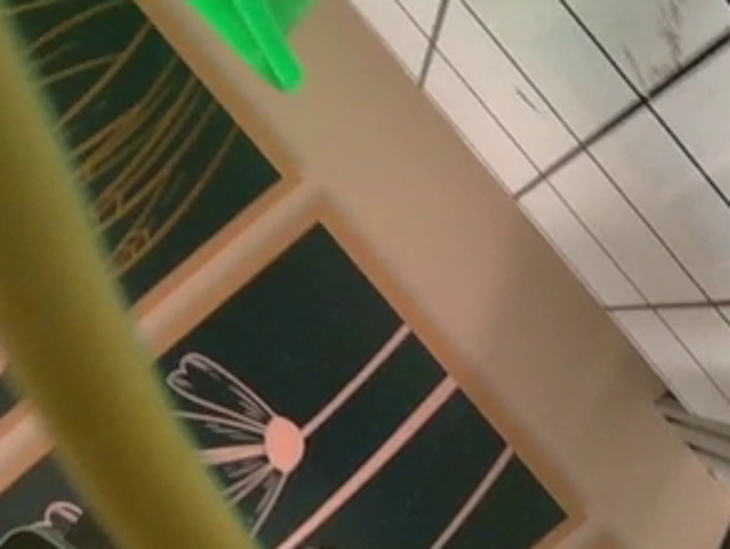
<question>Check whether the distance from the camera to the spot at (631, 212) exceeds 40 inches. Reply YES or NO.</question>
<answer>NO</answer>
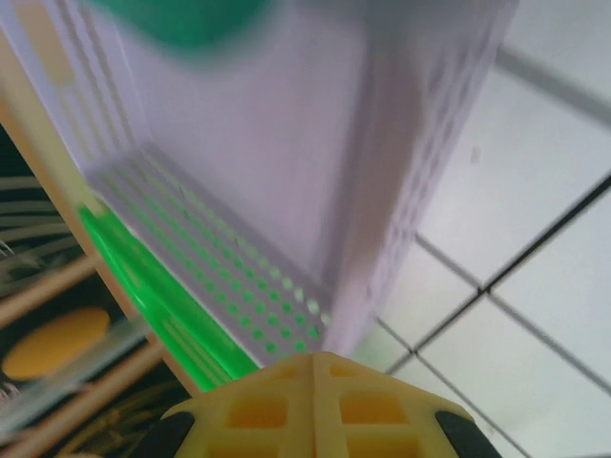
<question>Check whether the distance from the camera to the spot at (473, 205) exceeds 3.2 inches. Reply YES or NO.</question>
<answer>YES</answer>
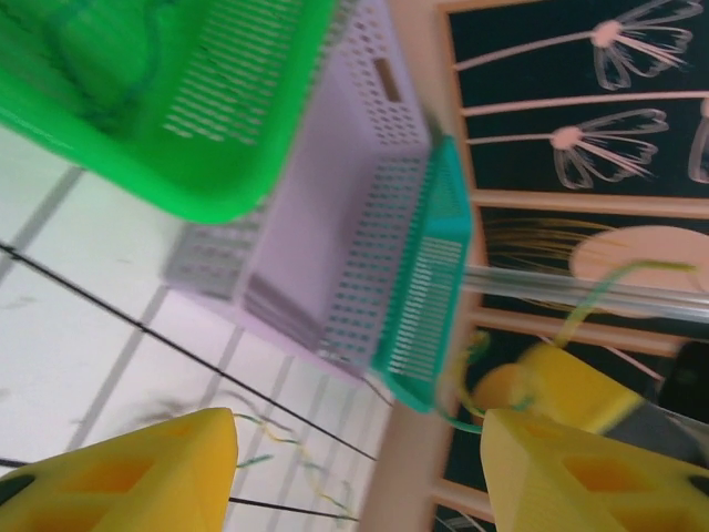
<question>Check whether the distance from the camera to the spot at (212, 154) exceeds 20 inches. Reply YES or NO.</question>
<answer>NO</answer>
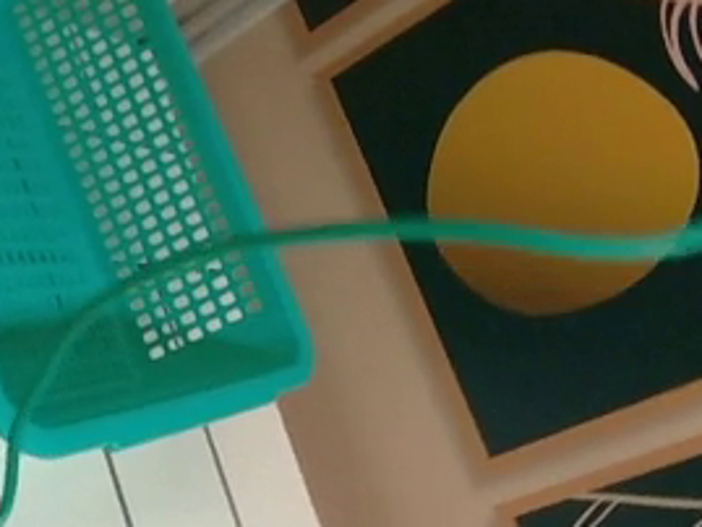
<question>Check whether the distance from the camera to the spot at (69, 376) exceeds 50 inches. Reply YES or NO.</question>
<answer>NO</answer>
